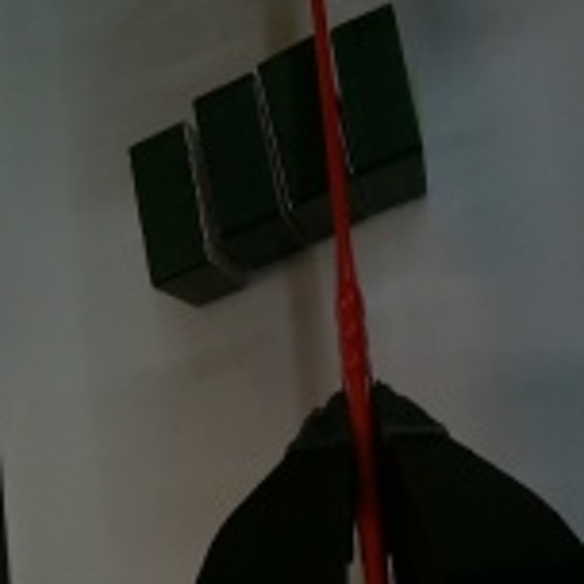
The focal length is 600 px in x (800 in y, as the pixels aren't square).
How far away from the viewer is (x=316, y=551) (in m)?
0.079

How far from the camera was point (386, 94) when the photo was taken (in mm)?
185

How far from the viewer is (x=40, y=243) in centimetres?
25.6

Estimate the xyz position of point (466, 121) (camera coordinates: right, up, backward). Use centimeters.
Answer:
(6.3, 4.6, -21.6)

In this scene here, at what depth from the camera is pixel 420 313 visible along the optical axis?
21.1 centimetres

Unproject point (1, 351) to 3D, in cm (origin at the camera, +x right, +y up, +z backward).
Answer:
(-11.8, -1.9, -25.4)

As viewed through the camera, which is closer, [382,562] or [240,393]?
[382,562]

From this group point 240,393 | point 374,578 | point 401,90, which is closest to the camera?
point 374,578

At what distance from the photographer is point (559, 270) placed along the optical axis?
0.659ft

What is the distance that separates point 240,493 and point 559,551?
159 millimetres

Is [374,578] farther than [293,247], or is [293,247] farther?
[293,247]

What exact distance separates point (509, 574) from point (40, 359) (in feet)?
0.719

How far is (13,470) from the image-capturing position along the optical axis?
245 millimetres

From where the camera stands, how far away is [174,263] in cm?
19.9

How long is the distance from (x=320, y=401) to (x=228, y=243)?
0.178 feet

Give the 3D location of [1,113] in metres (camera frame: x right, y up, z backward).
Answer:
(-0.122, 0.056, -0.269)

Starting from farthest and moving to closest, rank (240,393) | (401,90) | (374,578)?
1. (240,393)
2. (401,90)
3. (374,578)

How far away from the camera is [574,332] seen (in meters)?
0.197

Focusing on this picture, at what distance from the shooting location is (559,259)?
0.661ft

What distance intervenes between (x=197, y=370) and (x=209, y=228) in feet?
0.162

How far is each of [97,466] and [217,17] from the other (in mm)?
141

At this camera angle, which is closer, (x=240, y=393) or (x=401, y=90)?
(x=401, y=90)

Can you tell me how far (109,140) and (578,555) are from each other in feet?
0.734
